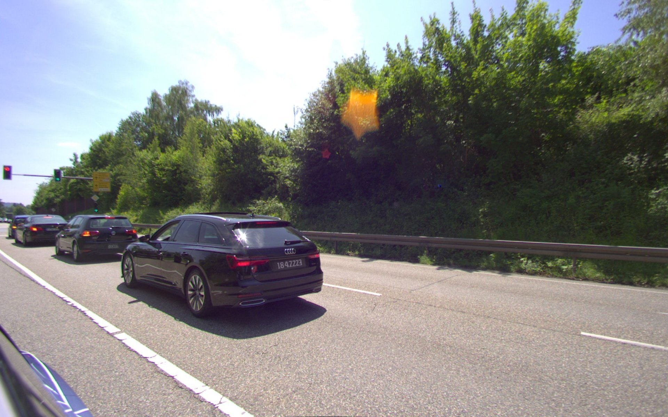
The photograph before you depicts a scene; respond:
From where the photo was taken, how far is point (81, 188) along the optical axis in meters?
65.5

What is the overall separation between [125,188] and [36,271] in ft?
138

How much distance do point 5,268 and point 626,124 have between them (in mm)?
19509

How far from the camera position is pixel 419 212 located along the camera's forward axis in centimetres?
1394

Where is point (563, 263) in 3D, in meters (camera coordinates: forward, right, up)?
(9.27, 6.28, -1.46)

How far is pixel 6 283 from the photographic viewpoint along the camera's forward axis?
7.59 m

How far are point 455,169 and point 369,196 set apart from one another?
183 inches

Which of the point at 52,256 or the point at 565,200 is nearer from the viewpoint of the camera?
the point at 565,200

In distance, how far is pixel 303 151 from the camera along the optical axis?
19.2 m

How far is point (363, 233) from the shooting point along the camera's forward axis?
1498cm

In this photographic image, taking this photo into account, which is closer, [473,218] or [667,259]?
[667,259]

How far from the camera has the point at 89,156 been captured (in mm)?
58120

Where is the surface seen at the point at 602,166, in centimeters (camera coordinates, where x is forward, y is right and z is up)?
(1146, 903, 131)

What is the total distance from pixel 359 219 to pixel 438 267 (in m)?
5.94

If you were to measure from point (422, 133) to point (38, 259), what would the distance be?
14.9 metres

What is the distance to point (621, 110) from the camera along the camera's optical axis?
13.0 metres

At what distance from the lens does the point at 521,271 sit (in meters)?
9.34

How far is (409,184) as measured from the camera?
16.0 meters

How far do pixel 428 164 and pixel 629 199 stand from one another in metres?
8.75

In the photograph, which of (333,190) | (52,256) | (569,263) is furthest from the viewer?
(333,190)

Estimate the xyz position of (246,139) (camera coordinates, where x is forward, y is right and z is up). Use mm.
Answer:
(24750, -5845, 4676)

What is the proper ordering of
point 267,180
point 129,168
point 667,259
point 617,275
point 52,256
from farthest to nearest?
point 129,168, point 267,180, point 52,256, point 617,275, point 667,259

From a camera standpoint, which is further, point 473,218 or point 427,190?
point 427,190
